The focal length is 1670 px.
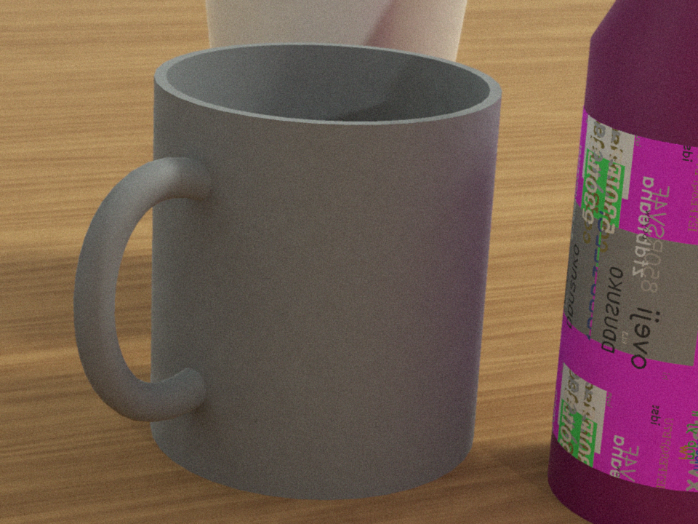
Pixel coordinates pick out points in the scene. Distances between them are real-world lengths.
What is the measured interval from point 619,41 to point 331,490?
13.4cm

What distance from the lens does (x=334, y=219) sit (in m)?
0.403

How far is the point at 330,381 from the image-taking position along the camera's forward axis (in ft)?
1.368

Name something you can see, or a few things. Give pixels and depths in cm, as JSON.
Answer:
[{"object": "mug", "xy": [305, 267], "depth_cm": 40.7}]

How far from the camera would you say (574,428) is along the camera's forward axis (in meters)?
0.423

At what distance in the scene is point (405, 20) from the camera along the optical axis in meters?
0.502

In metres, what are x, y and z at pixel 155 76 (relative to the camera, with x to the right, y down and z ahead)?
(-0.050, -0.048, 0.432)

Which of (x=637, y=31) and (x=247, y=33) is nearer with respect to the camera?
(x=637, y=31)

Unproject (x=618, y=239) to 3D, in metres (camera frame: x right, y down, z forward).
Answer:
(0.064, -0.005, 0.399)

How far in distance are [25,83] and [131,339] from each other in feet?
1.106

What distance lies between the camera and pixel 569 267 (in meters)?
0.422

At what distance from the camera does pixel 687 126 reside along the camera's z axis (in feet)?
1.251

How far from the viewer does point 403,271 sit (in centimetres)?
41.2

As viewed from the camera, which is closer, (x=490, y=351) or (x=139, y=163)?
(x=490, y=351)

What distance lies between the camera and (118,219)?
1.286 ft

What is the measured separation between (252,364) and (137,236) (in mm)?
207

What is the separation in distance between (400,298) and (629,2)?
90 mm
